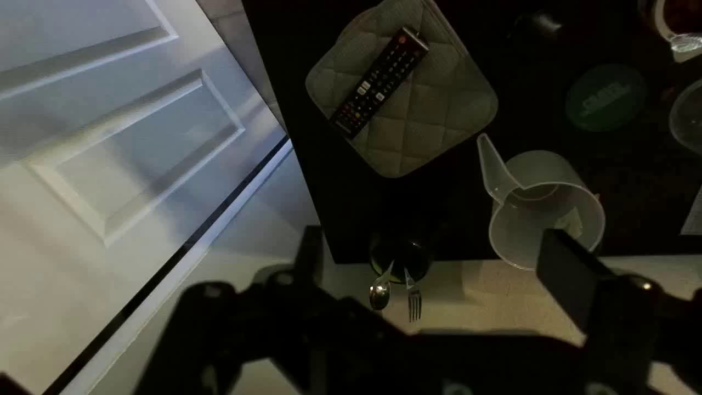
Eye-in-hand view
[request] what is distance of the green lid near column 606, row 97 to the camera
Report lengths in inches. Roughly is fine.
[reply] about 19 inches
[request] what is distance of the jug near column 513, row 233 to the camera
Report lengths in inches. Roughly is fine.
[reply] about 22 inches
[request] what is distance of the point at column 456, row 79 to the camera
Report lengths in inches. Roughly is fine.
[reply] about 20 inches
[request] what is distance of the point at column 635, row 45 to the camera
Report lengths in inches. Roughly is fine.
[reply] about 18 inches
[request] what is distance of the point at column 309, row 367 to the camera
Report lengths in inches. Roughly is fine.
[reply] about 4 inches
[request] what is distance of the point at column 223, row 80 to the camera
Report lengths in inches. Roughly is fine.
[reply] about 51 inches
